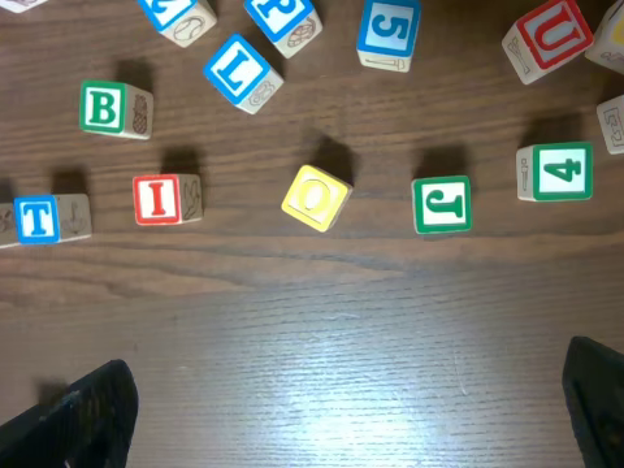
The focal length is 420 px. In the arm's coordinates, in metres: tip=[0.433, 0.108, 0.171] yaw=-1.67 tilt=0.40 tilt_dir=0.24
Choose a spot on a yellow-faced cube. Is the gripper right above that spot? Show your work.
Yellow-faced cube: at (319, 193)
Where the gripper would land: (375, 272)
Error right in the image ≈ -0.031 m
Error up in the image ≈ 0.049 m
Image right, in the arm's axes = (cos(yaw), sin(yaw)) = (cos(-1.67), sin(-1.67)) = (-0.099, -0.995)
Image up, in the arm's axes = (-sin(yaw), cos(yaw)) = (0.995, -0.099)
Move = error right × image right + error up × image up = -0.031 × (-0.099, -0.995) + 0.049 × (0.995, -0.099) = (0.052, 0.026) m
New position = tip + move = (0.433, 0.108) + (0.052, 0.026) = (0.485, 0.134) m
Length of the move = √(0.052² + 0.026²) = 0.058 m
Lined up (within 0.02 m)? 0.058 ≥ 0.02, so no
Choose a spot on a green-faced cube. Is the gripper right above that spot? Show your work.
Green-faced cube: at (555, 170)
Where the gripper would land: (375, 272)
Error right in the image ≈ 0.095 m
Error up in the image ≈ 0.062 m
Image right, in the arm's axes = (cos(yaw), sin(yaw)) = (cos(-1.67), sin(-1.67)) = (-0.099, -0.995)
Image up, in the arm's axes = (-sin(yaw), cos(yaw)) = (0.995, -0.099)
Move = error right × image right + error up × image up = 0.095 × (-0.099, -0.995) + 0.062 × (0.995, -0.099) = (0.052, -0.101) m
New position = tip + move = (0.433, 0.108) + (0.052, -0.101) = (0.485, 0.007) m
Length of the move = √(0.052² + (-0.101)²) = 0.114 m
Lined up (within 0.02 m)? 0.114 ≥ 0.02, so no
